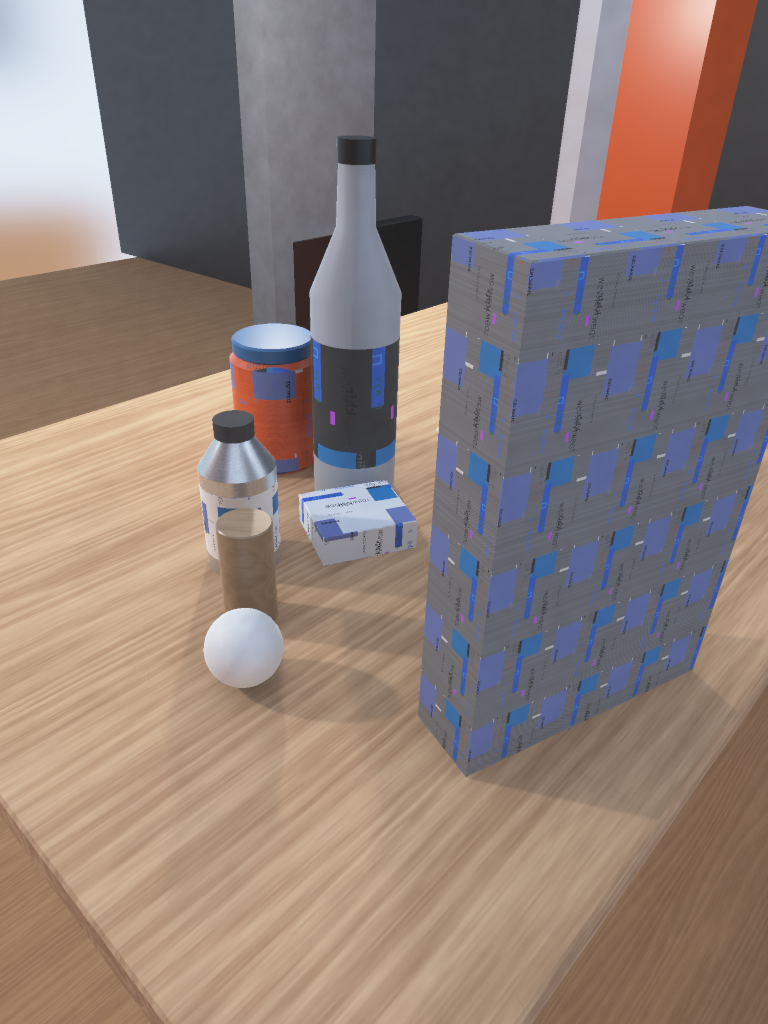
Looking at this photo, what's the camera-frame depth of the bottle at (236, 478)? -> Estimated at 54.5 cm.
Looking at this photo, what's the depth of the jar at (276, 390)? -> Estimated at 68.2 cm.
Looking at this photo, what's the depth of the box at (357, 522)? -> Estimated at 61.3 cm.
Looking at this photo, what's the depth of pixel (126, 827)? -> Estimated at 40.1 cm.
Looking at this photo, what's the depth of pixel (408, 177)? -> Estimated at 357.5 cm.
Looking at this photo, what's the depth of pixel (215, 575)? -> Estimated at 59.3 cm.
